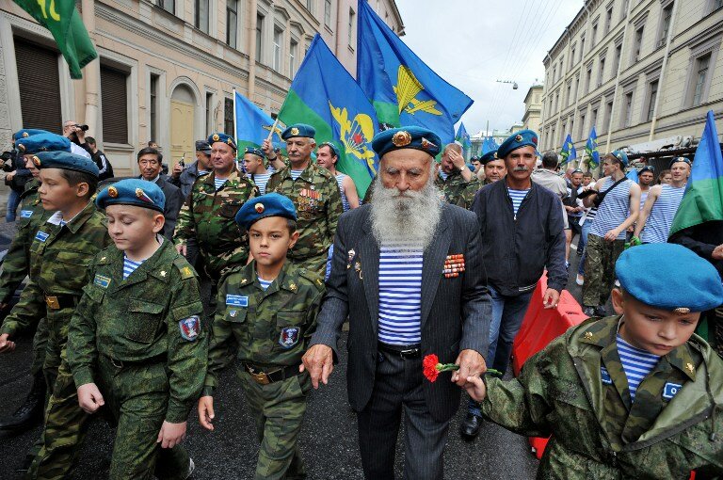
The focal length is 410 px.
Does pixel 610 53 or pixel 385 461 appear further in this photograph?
pixel 610 53

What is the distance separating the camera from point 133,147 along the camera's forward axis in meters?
11.5

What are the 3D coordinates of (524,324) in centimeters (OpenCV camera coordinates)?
(174, 90, 434)

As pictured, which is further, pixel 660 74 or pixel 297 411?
pixel 660 74

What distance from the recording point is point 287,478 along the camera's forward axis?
2.31m

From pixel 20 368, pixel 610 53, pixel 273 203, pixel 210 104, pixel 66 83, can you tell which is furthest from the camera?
pixel 610 53

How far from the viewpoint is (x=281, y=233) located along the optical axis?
2303 millimetres

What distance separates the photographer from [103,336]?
79.4 inches

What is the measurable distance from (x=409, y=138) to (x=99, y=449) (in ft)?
9.29

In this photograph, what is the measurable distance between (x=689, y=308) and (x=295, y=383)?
1726 millimetres

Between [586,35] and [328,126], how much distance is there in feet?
125

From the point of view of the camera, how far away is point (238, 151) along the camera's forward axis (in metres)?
6.76

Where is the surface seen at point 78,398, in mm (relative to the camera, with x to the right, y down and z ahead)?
(-1433, 803, 2061)

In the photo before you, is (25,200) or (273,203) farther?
(25,200)

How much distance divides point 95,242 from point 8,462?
1.51 metres

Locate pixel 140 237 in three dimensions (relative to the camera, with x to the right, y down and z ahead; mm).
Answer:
(-1124, -12, 2072)

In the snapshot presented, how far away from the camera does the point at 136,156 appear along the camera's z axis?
38.2ft

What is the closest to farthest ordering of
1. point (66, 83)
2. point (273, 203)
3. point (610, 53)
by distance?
point (273, 203), point (66, 83), point (610, 53)

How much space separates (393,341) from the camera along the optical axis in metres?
1.86

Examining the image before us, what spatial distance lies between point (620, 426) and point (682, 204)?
2263 millimetres

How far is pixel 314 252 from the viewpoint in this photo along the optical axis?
161 inches

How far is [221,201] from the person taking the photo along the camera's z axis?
4.17 m

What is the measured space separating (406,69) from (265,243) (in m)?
4.24
